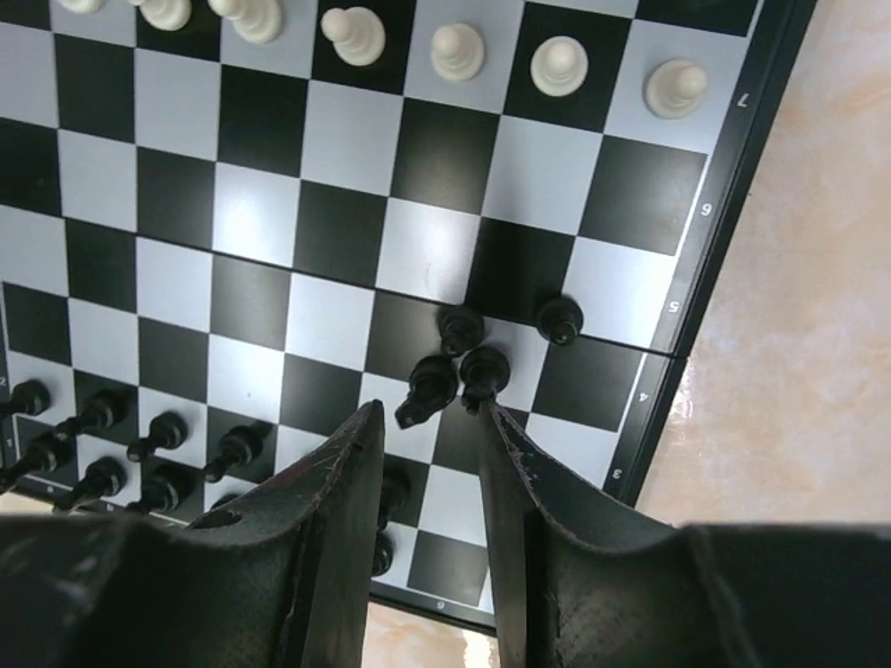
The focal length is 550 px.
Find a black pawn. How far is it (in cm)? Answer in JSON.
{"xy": [435, 379], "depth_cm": 18.8}
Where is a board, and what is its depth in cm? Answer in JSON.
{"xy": [242, 226], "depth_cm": 19.4}
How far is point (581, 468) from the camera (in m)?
0.201
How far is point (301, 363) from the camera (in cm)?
20.7
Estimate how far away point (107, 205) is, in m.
0.202
